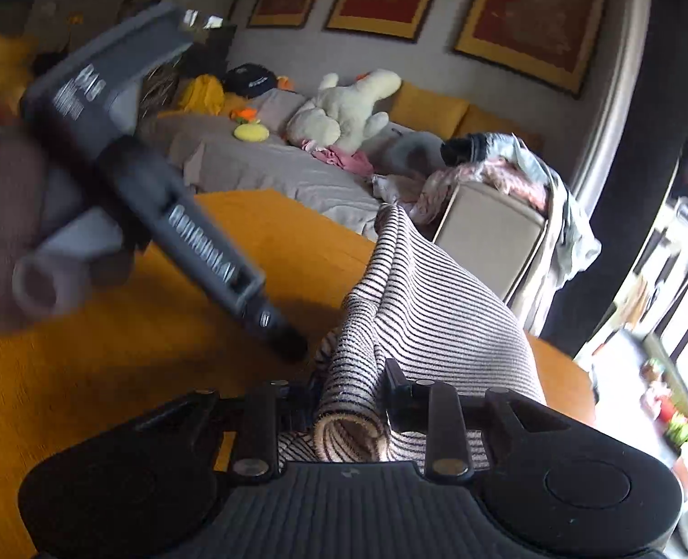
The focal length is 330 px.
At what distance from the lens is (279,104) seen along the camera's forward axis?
1837mm

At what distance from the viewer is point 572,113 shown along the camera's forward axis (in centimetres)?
116.0

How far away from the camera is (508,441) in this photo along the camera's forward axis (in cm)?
6.1

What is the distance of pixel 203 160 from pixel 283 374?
1374 millimetres

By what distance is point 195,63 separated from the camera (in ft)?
6.760

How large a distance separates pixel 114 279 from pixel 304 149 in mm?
1455

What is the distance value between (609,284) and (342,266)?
1.157 metres

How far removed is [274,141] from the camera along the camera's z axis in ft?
5.137

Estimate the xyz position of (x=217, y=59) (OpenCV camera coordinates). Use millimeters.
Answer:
(-1051, -1823, 2217)

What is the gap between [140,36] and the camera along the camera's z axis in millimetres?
100

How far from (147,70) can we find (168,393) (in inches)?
6.68

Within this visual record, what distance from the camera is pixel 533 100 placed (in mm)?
1258

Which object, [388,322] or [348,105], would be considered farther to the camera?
[348,105]

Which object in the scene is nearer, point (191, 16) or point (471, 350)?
point (471, 350)

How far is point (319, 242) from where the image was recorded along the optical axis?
1.418 ft

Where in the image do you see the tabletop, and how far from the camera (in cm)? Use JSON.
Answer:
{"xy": [97, 366], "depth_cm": 16.0}

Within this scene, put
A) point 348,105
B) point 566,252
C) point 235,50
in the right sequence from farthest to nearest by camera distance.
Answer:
point 235,50
point 348,105
point 566,252

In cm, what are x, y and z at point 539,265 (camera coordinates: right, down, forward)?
(50.1, -3.9, 76.5)
